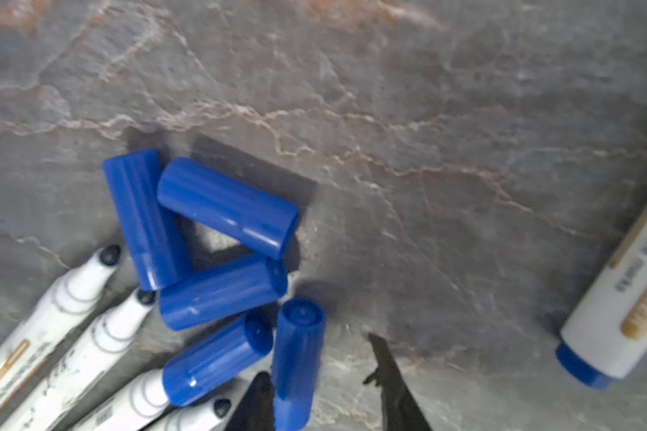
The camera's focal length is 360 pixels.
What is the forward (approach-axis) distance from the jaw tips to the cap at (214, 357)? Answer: Still 0.4in.
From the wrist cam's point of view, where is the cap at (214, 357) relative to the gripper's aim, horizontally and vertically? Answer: 1.2in left and 0.0in up should do it.
